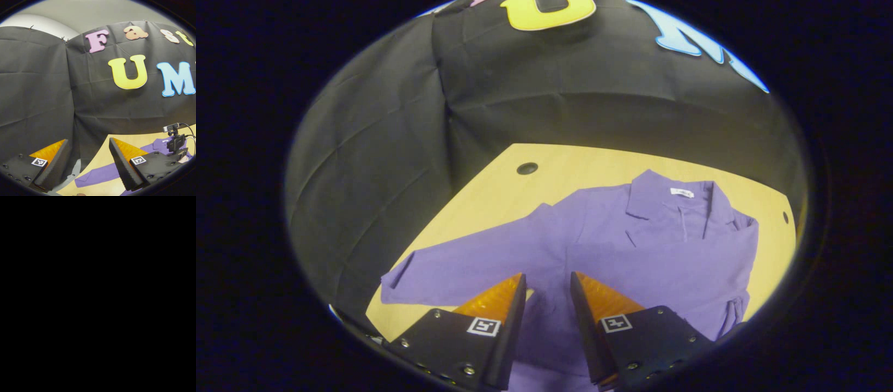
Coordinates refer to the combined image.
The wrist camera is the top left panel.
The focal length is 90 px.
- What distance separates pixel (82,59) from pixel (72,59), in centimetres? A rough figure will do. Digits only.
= 17
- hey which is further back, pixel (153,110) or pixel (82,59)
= pixel (82,59)
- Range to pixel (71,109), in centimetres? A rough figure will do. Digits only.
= 105
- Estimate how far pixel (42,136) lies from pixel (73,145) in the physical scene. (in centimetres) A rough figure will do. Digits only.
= 51
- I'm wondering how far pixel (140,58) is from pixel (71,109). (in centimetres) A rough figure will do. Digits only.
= 104
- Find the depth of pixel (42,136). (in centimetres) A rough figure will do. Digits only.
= 65
